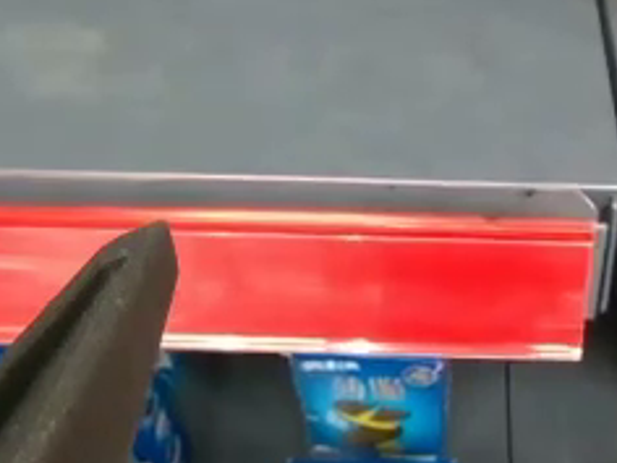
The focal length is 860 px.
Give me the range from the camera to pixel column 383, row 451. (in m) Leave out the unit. 0.583
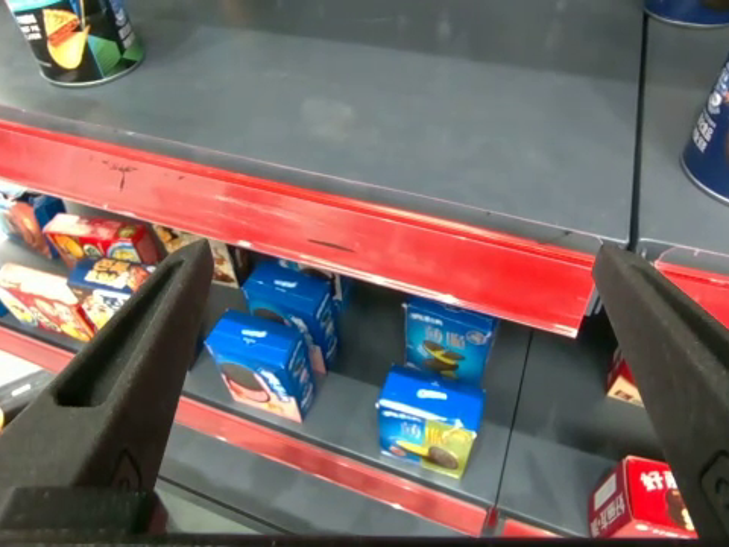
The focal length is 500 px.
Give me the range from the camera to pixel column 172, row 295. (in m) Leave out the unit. 0.099
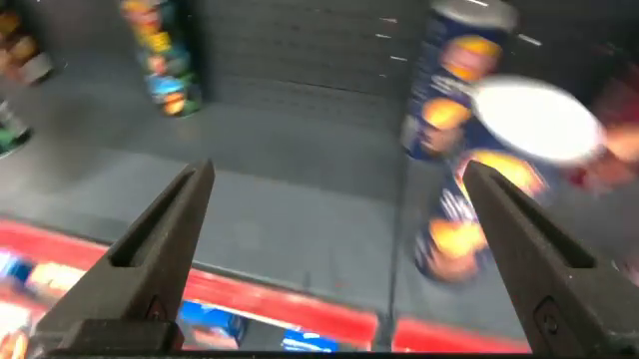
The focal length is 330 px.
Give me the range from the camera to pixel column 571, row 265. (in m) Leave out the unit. 0.081
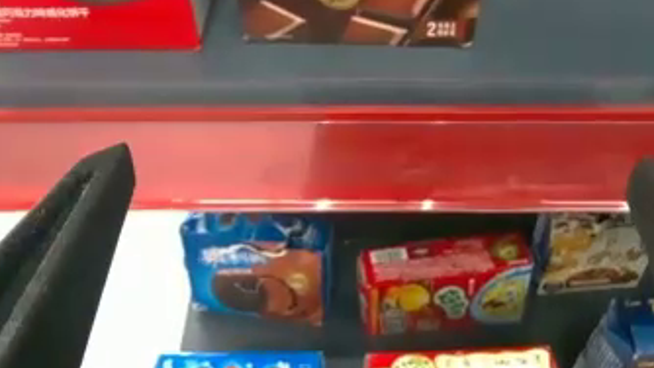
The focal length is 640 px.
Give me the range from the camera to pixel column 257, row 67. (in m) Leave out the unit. 0.241
